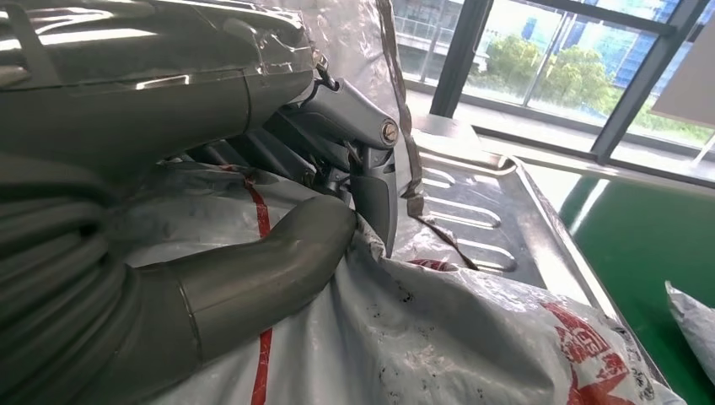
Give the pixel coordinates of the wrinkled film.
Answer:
(439, 338)

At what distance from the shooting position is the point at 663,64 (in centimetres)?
223.3

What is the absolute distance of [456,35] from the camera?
239.7cm

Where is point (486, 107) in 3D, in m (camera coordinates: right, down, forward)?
(0.972, -0.744, 2.770)

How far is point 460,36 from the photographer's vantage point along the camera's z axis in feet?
7.837

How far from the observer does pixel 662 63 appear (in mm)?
2231

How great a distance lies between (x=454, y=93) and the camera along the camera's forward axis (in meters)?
2.581

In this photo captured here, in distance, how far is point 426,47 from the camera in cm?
251.1

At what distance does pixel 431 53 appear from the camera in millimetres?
2526

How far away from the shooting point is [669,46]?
218.2 cm

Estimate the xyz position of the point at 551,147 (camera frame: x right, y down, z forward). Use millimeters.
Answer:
(1397, -417, 2614)
